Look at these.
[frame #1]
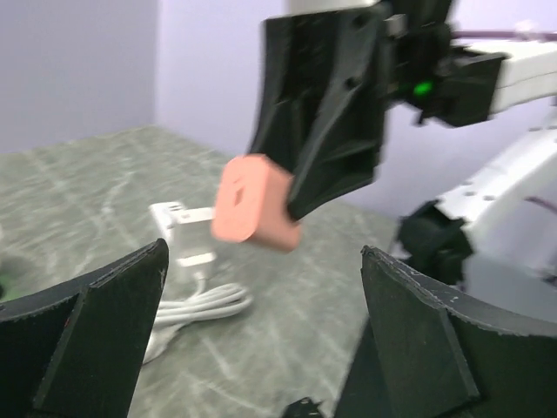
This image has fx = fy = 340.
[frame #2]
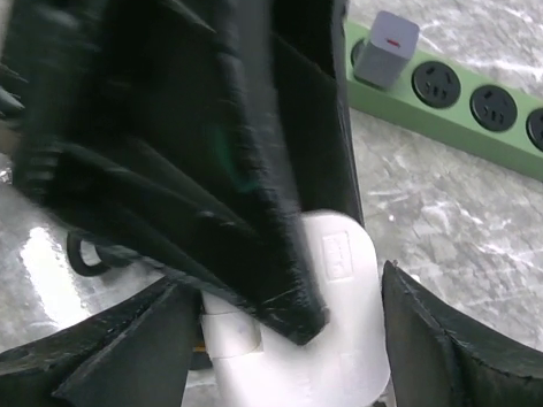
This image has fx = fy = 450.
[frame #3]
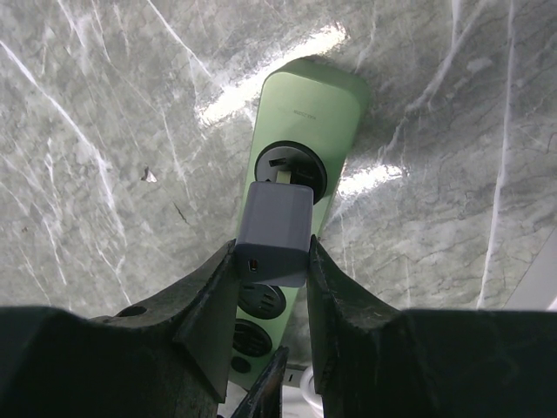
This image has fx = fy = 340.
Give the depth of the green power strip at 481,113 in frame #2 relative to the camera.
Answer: Maybe 30.3 centimeters.
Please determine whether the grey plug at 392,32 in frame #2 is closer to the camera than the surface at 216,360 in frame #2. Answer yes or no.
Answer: No
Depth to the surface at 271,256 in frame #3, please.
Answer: The surface at 271,256 in frame #3 sits about 12.9 centimeters away.
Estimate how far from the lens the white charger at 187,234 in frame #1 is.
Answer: The depth is 42.7 centimeters.
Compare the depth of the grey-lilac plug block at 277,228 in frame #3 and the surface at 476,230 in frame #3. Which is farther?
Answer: The surface at 476,230 in frame #3 is the more distant one.
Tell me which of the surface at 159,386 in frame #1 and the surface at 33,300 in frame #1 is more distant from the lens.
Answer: The surface at 159,386 in frame #1 is more distant.
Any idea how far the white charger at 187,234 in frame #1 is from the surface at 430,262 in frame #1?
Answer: Just about 30.3 centimeters.
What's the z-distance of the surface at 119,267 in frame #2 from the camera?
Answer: The camera is 27.2 centimeters from the surface at 119,267 in frame #2.
